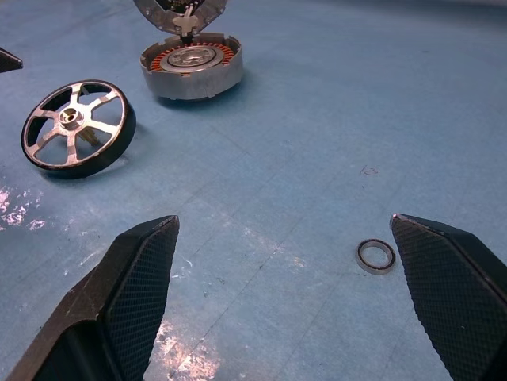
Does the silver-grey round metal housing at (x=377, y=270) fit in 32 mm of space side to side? Yes
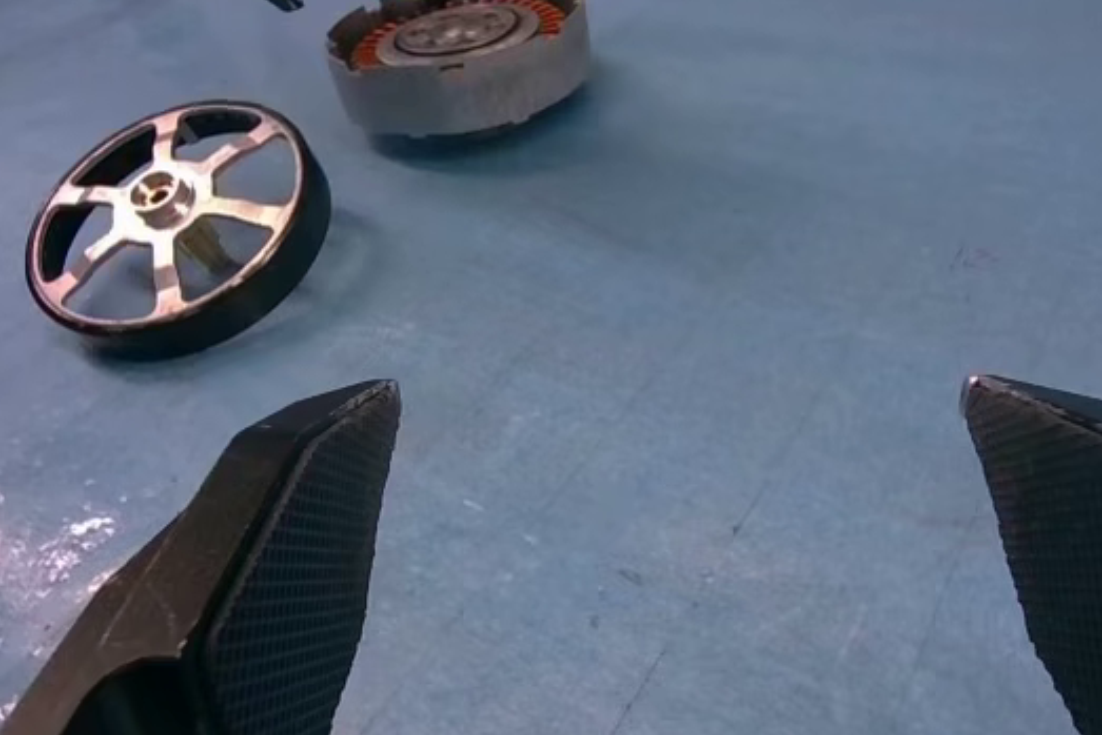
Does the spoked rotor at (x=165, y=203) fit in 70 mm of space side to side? No
